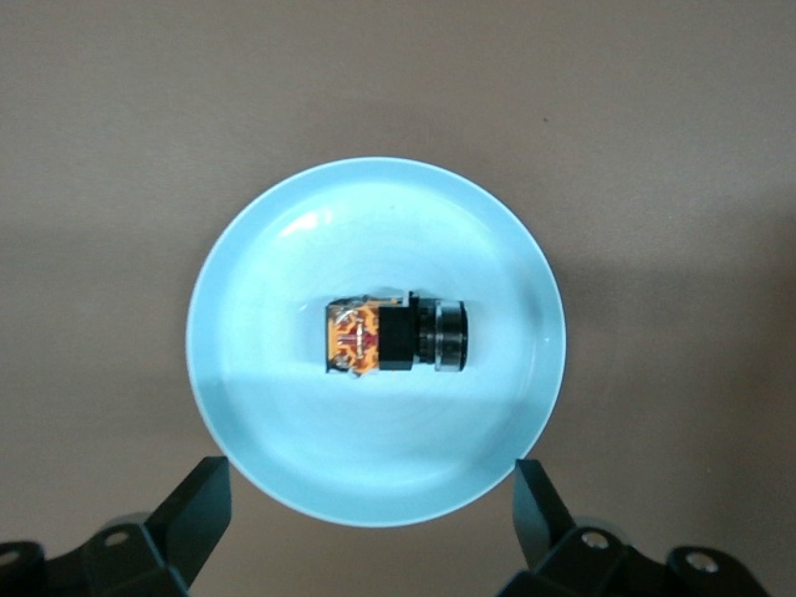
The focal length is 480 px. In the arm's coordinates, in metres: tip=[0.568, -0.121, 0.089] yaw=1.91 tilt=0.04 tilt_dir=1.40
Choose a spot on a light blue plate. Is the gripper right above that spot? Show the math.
Light blue plate: at (386, 448)
Going straight down, the gripper lands at: (376, 404)
Error right in the image ≈ 0.004 m
Error up in the image ≈ -0.024 m
Image right, in the arm's axes = (cos(yaw), sin(yaw)) = (cos(1.91), sin(1.91)) = (-0.333, 0.943)
Image up, in the arm's axes = (-sin(yaw), cos(yaw)) = (-0.943, -0.333)
Move = error right × image right + error up × image up = 0.004 × (-0.333, 0.943) + (-0.024) × (-0.943, -0.333) = (0.021, 0.012) m
New position = tip + move = (0.568, -0.121) + (0.021, 0.012) = (0.589, -0.109) m
Length of the move = √(0.021² + 0.012²) = 0.024 m
Lined up (within 0.02 m)? 0.024 ≥ 0.02, so no
